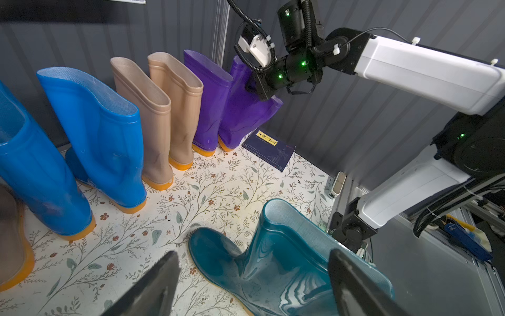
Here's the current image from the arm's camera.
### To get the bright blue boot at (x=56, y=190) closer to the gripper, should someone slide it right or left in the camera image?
right

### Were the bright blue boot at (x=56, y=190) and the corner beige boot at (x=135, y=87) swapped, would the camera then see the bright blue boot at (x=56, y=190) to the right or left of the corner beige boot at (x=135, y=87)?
right

